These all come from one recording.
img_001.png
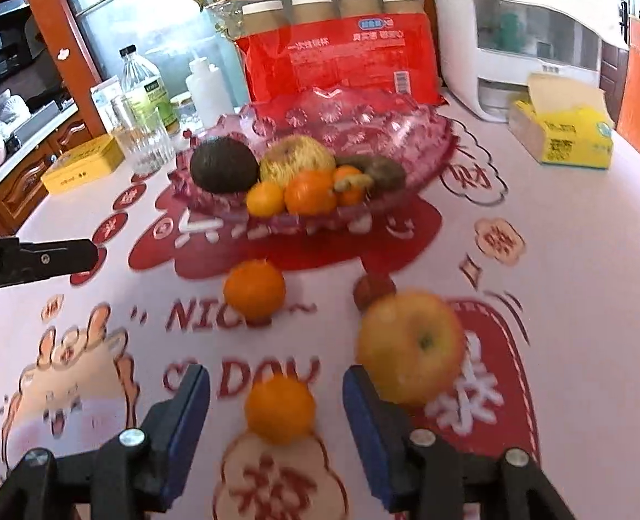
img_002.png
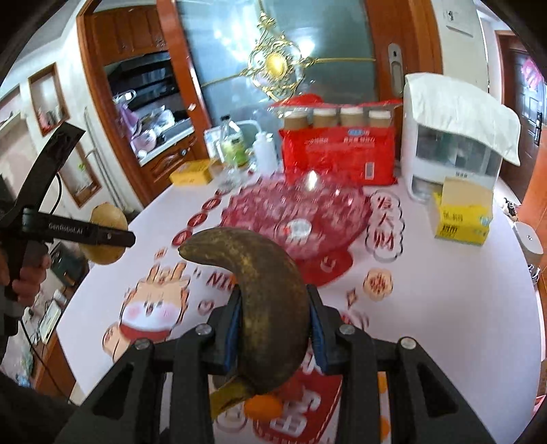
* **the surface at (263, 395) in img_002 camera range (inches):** 7
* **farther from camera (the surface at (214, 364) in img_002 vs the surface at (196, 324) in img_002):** surface at (196, 324) in img_002
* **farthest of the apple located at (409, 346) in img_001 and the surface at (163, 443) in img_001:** apple located at (409, 346) in img_001
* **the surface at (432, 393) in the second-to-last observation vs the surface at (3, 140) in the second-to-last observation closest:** surface at (432, 393) in the second-to-last observation
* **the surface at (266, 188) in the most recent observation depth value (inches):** 18
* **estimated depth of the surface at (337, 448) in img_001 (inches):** 7
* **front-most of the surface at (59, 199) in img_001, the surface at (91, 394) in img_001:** surface at (91, 394) in img_001
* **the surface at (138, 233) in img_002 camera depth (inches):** 21
